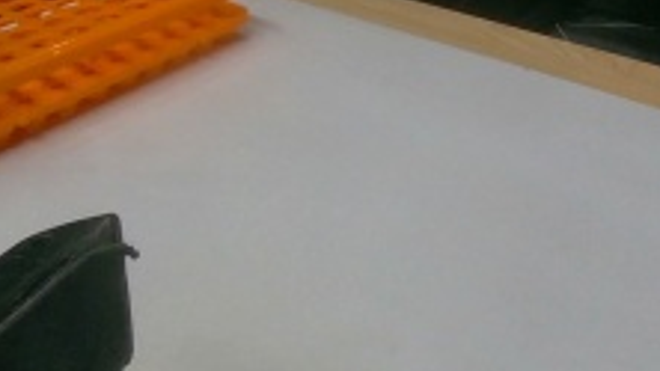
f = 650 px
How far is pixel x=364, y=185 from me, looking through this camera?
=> about 34.4 centimetres
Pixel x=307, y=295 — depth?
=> about 28.3 centimetres
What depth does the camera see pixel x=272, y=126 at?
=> about 39.9 centimetres
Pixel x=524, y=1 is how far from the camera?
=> about 172.7 centimetres
